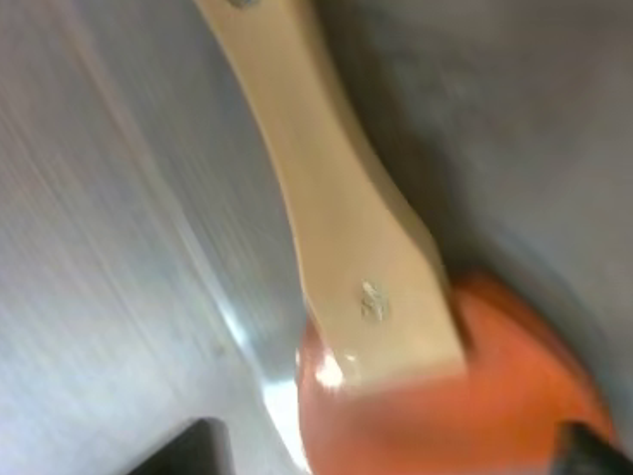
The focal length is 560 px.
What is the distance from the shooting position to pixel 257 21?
11.9cm

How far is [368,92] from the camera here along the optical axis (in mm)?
137

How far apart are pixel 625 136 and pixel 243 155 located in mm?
97

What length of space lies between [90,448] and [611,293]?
0.658 ft

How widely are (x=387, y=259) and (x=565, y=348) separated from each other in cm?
5.6

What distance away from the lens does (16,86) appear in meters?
0.166

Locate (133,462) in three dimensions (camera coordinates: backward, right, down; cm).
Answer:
(-22.6, -7.0, 8.8)

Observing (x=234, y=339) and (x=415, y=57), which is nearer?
(x=415, y=57)

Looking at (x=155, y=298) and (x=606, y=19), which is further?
(x=155, y=298)

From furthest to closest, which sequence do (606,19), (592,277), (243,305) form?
1. (243,305)
2. (592,277)
3. (606,19)

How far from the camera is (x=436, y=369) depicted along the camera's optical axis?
142 millimetres

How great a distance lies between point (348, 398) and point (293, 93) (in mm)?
83

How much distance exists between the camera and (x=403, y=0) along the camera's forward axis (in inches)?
4.95

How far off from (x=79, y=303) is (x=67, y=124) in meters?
0.062

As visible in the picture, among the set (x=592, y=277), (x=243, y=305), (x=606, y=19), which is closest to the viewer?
(x=606, y=19)

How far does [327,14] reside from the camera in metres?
0.132

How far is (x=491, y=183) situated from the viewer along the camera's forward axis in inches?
5.43

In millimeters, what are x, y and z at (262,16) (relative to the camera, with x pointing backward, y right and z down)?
(-118, -11, -46)

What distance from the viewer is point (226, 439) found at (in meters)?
0.207

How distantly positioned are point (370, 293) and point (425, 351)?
2.1 centimetres

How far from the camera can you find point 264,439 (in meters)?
0.201

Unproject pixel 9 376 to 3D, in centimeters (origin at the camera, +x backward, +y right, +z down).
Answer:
(-22.2, -11.4, 5.2)

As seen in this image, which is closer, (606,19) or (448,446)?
(606,19)
